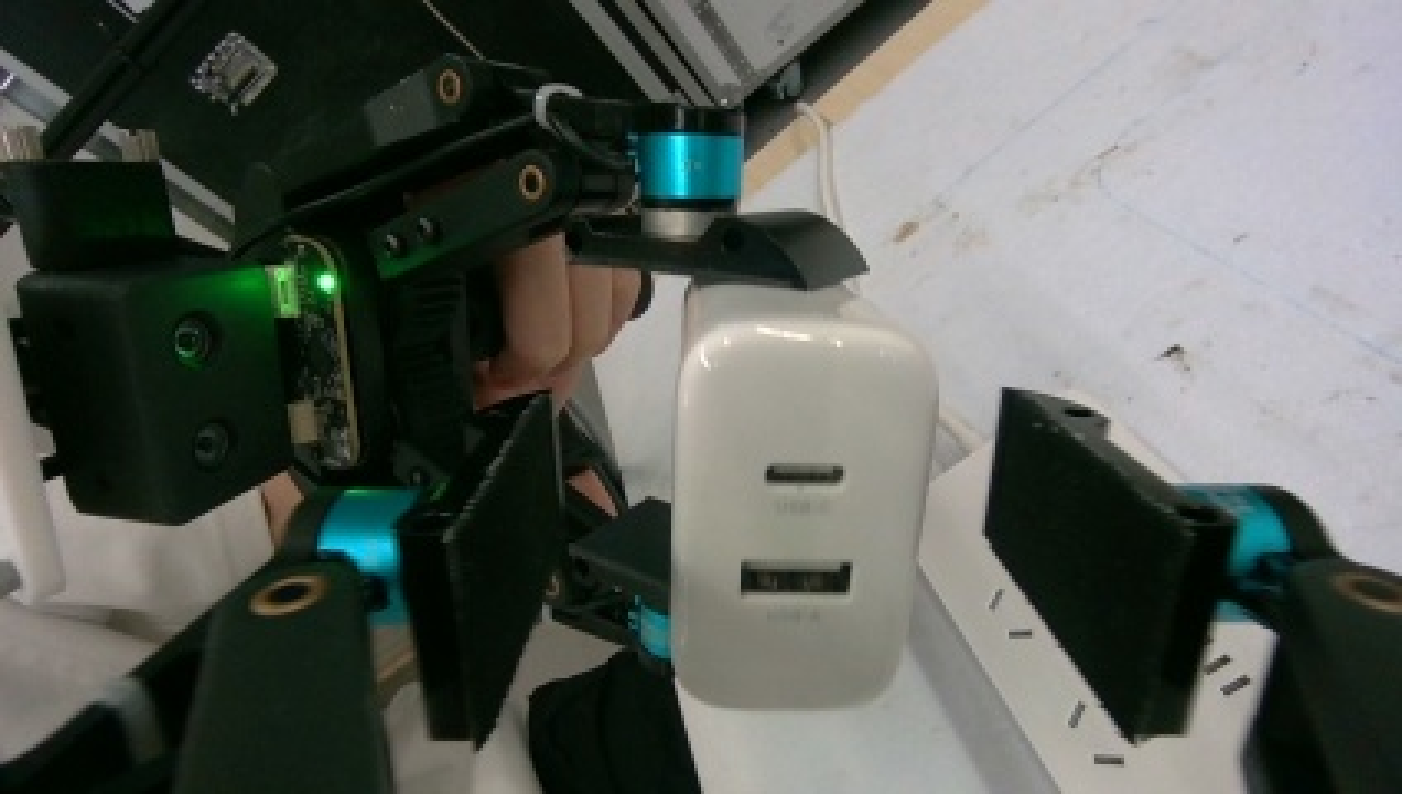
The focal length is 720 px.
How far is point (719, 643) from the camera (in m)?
0.111
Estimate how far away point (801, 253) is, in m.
0.110
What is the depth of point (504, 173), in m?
0.122
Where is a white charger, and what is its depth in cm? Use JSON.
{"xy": [805, 385], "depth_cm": 8.9}
